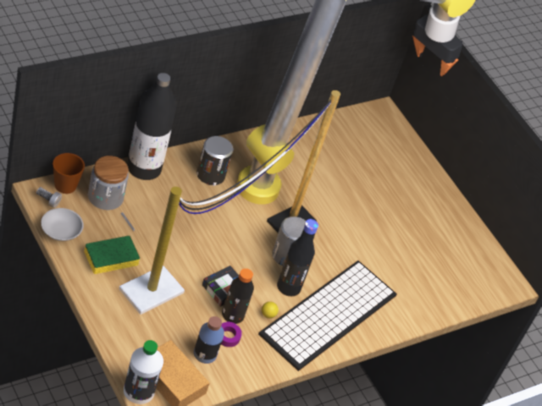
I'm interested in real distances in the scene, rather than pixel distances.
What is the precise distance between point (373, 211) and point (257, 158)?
14.14 inches

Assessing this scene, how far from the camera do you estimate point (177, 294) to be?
317.8cm

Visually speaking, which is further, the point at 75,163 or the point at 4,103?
the point at 4,103

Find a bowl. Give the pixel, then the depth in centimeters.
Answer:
(62, 224), 324.8 centimeters

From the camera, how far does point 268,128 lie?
10.792 feet

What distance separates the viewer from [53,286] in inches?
146.26

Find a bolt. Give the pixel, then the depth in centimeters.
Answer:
(50, 196), 326.7 centimeters

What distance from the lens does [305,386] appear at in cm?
419.2

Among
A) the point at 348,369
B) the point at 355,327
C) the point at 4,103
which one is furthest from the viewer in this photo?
the point at 4,103

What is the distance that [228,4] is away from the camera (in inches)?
209.39

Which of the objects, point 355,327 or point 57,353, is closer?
point 355,327

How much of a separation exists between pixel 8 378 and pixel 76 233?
89.4cm

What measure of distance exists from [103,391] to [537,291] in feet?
4.396

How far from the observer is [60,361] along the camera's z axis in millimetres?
4023

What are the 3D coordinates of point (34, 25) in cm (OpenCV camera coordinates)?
(-86.1, -64.6, 500.1)

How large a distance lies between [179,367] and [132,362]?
5.73 inches

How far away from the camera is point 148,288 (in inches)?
124.25

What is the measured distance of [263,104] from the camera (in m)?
3.555

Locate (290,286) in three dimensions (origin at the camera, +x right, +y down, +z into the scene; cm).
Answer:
(4.5, 19.6, 323.0)
